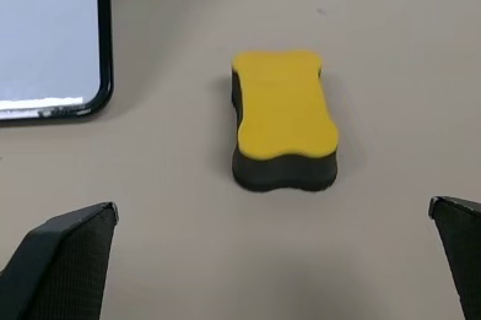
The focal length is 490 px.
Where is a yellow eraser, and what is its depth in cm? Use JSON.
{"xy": [286, 130], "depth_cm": 18.1}
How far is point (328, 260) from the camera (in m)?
0.167
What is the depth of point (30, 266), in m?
0.069
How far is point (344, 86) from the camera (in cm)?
22.6
